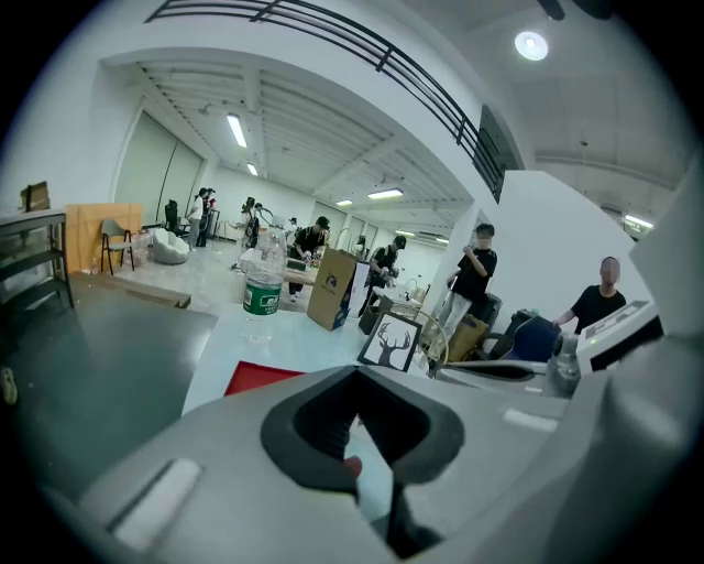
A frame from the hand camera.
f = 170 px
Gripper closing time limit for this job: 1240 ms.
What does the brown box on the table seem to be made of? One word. Cardboard
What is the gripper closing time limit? The gripper closing time limit is 1240 ms.
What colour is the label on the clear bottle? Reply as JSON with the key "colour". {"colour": "green"}
What's the range from the camera to point 497,215? 2.51 m
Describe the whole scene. A fisheye view shows a gripper in front of a pale table holding a clear bottle, a brown box, a framed deer-head picture and a red item. Behind it is a large white room with ceiling lights and an upper railing. Several people, many in dark clothes, are standing or working around the room.
